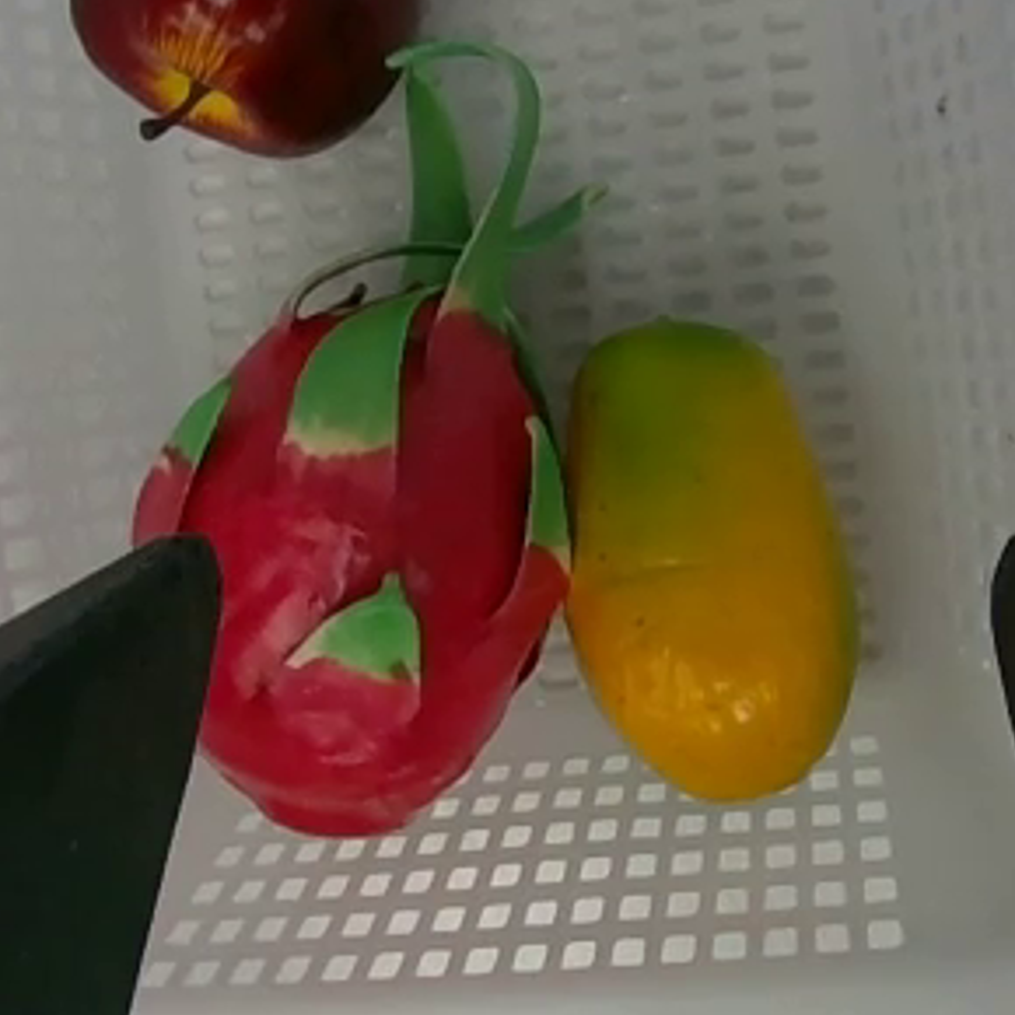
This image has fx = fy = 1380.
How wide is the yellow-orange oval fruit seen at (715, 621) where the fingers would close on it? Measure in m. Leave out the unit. 0.059
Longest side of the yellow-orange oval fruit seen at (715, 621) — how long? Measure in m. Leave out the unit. 0.104
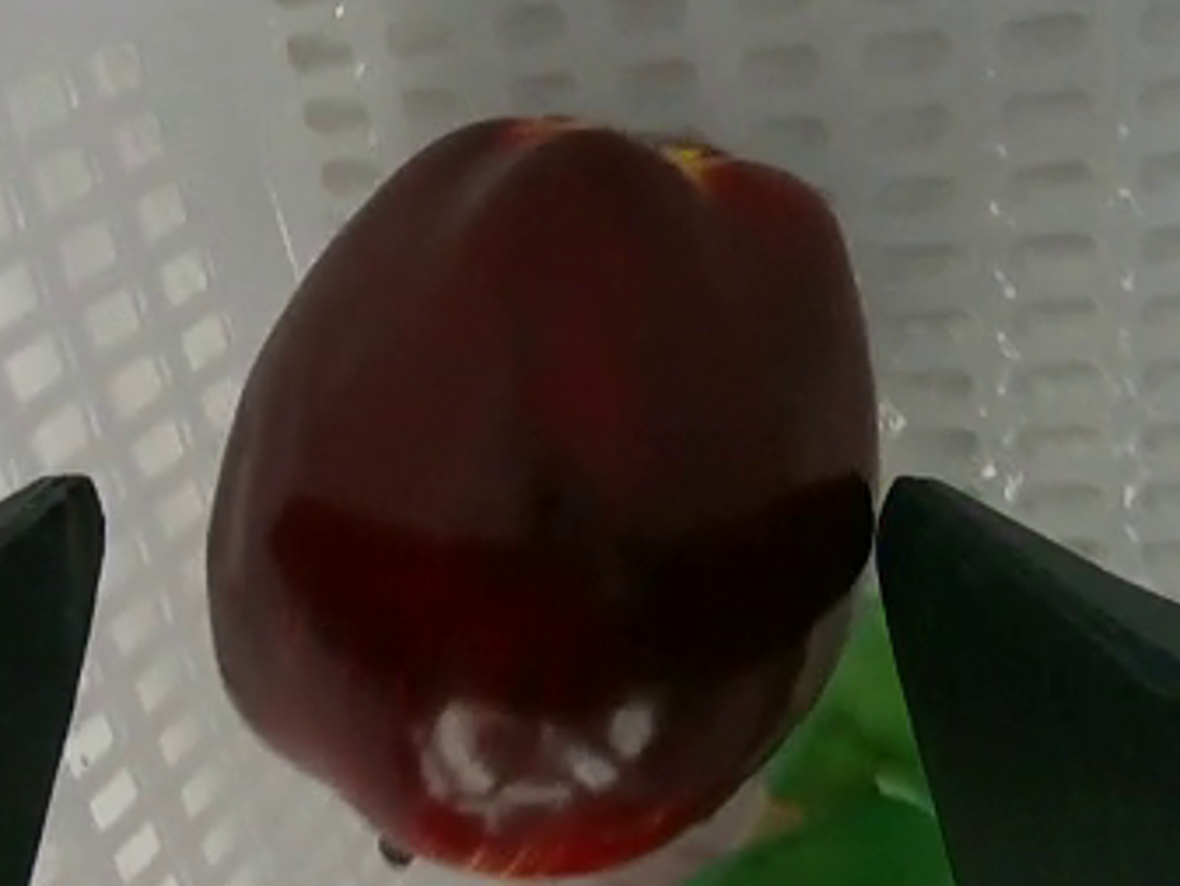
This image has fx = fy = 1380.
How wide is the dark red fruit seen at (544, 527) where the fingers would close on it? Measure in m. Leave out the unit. 0.071
